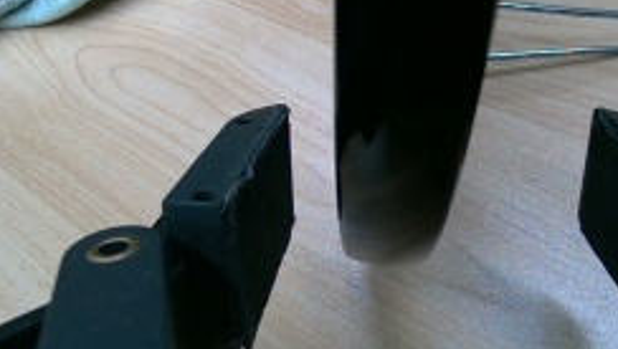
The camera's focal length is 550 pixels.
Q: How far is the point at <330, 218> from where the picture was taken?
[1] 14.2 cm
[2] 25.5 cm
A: 1
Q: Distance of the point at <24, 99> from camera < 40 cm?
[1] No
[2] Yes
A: 2
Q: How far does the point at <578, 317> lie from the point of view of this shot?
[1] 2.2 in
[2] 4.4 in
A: 2
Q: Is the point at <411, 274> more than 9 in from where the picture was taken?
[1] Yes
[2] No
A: 2
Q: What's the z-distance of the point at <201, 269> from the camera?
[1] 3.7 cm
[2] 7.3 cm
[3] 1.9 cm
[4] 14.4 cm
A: 2
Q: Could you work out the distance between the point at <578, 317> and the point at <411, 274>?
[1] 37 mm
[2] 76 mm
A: 1
